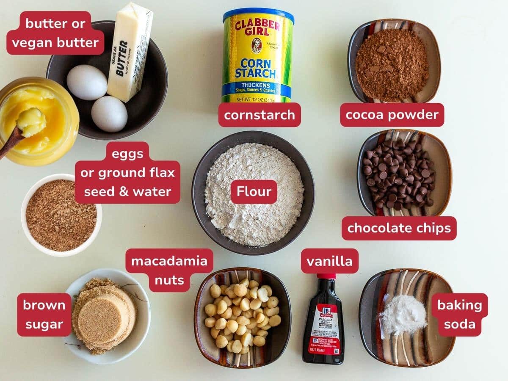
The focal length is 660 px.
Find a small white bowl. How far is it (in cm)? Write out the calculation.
Location: (135, 332)
Edge pixels: (106, 363), (120, 271)
Apparent size = √((120 − 106)² + (363 − 271)²) = 93 px
Real size ≈ 11.3 cm
Distance from the camera = focal length × real size / apparent size = 660 × 11.3 / 93 = 80.2 cm
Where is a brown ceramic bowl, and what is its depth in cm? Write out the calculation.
Location: (134, 106)
Edge pixels: (50, 60), (161, 104)
Apparent size = √((161 − 50)² + (104 − 60)²) = 119 px
Real size ≈ 15.0 cm
Distance from the camera = focal length × real size / apparent size = 660 × 15.0 / 119 = 83.2 cm
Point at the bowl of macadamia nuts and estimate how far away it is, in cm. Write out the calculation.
Location: (241, 318)
Edge pixels: (241, 368), (243, 267)
Apparent size = √((243 − 241)² + (368 − 267)²) = 101 px
Real size ≈ 12.5 cm
Distance from the camera = focal length × real size / apparent size = 660 × 12.5 / 101 = 81.7 cm
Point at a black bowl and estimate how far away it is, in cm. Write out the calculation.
Location: (202, 183)
Edge pixels: (192, 204), (311, 175)
Apparent size = √((311 − 192)² + (204 − 175)²) = 122 px
Real size ≈ 15.2 cm
Distance from the camera = focal length × real size / apparent size = 660 × 15.2 / 122 = 82.2 cm
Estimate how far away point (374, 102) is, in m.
0.838
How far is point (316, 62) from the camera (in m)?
0.863
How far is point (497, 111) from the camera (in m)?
0.870
